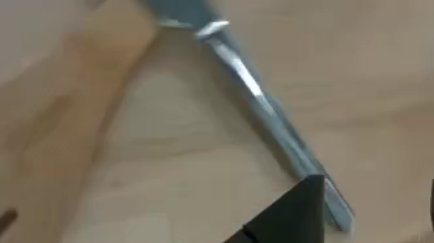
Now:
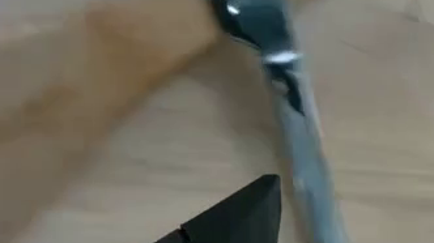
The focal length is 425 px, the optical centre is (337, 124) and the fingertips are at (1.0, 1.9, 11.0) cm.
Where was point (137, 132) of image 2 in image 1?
[127, 118]
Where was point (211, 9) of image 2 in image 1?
[149, 11]
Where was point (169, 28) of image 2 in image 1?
[124, 33]
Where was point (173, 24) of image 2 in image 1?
[126, 29]
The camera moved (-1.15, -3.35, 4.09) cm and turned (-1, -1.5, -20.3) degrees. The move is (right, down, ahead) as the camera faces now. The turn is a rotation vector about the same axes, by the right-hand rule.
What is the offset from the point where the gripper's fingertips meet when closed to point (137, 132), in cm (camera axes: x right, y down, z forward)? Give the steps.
Match in image 1: (127, 118)
Lens distortion: small
Corrected for the turn = (127, 118) rotated by (1, 1.5, 20.3) degrees = (156, 41)
Disparity in y = 41 - 132 = -91 px
Pixels from centre = 41 - 124 = -83 px
Depth = (focal length * move down - pixels from centre * move ahead) / disparity = (425 * (-3.35) - (-83) * 4.09) / (-91) = (-1423.75 - (-339.47)) / (-91) = -1084.28 / (-91) = 11.9 cm
Right of the camera = (x - centre x) * depth / focal length = (137 - 337) * 11.9 / 425 = -5.6 cm
Down from the camera = (y - centre y) * depth / focal length = (132 - 124) * 11.9 / 425 = 0.2 cm
From the fingertips = (right, down, depth) - fingertips = (-5.6, 0.2, 11.9) - (1.0, 1.9, 11.0) = (-6.6, -1.7, 0.9) cm
Between the fingers? no
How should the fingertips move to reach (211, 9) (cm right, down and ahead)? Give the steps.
Match in image 1: (149, 11)
Lens distortion: small
Corrected for the turn = (149, 11) rotated by (1, 1.5, 20.3) degrees = (213, -52)
Disparity in y = -52 - 9 = -61 px
Pixels from centre = -52 - 124 = -176 px
Depth = (focal length * move down - pixels from centre * move ahead) / disparity = (425 * (-3.35) - (-176) * 4.09) / (-61) = (-1423.75 - (-719.84)) / (-61) = -703.91 / (-61) = 11.5 cm
Right of the camera = (x - centre x) * depth / focal length = (211 - 337) * 11.5 / 425 = -3.4 cm
Down from the camera = (y - centre y) * depth / focal length = (9 - 124) * 11.5 / 425 = -3.1 cm
From the fingertips = (right, down, depth) - fingertips = (-3.4, -3.1, 11.5) - (1.0, 1.9, 11.0) = (-4.4, -5.0, 0.5) cm
Between the fingers? no
